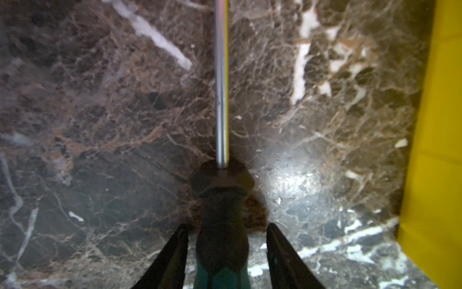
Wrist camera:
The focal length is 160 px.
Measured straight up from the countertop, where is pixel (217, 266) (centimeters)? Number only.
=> 2.7
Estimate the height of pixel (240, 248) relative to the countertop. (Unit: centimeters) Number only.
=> 2.2
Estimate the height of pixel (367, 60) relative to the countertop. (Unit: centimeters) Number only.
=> 0.0
